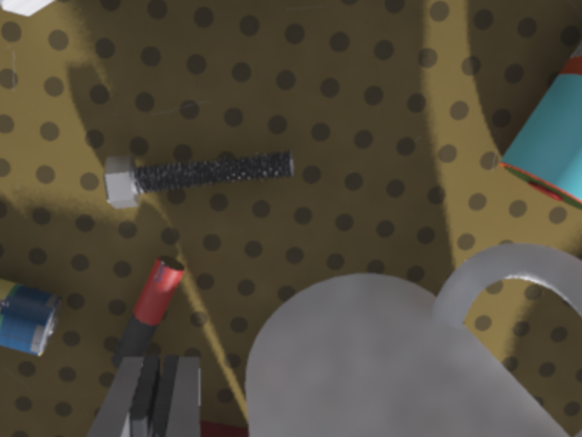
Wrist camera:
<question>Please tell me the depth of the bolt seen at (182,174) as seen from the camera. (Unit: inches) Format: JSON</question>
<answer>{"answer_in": 6.7}</answer>
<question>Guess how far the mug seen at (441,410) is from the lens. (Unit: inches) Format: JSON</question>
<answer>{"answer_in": 5.0}</answer>
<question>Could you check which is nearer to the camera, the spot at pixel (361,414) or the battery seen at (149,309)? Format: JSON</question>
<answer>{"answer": "spot at pixel (361,414)"}</answer>
